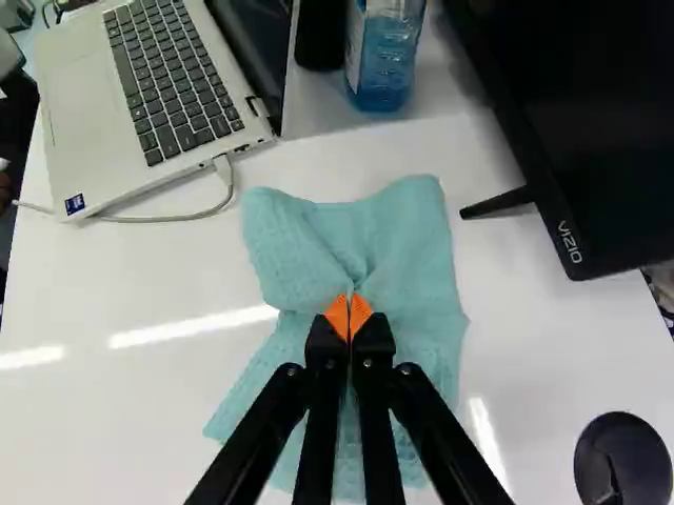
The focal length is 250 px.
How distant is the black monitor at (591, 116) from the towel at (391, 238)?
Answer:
~15.1 centimeters
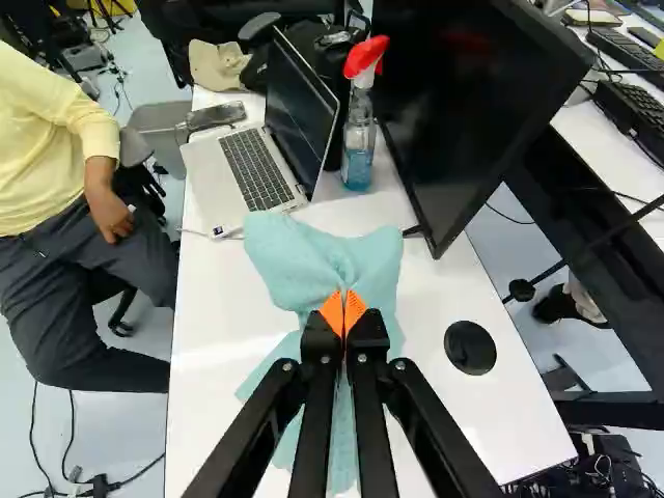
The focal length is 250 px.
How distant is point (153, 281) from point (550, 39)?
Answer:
~89.9 centimeters
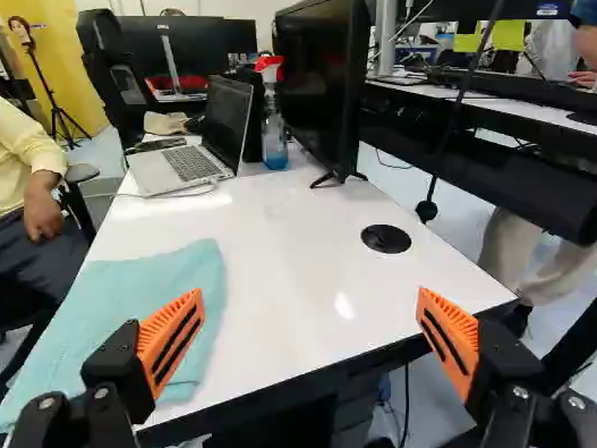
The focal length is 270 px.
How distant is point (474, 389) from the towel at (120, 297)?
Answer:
~40.7 centimeters
